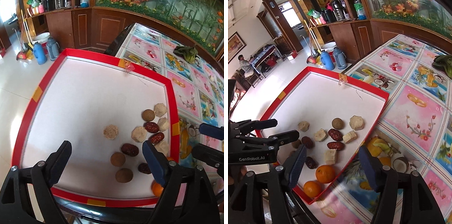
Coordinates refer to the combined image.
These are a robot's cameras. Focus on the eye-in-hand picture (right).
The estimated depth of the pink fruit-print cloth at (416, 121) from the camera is 7.2 inches.
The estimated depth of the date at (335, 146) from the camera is 7.2 inches.
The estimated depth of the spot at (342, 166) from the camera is 6.9 inches.
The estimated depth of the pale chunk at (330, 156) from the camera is 6.5 inches.
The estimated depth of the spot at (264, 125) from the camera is 7.2 inches.
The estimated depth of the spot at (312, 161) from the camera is 7.0 inches.
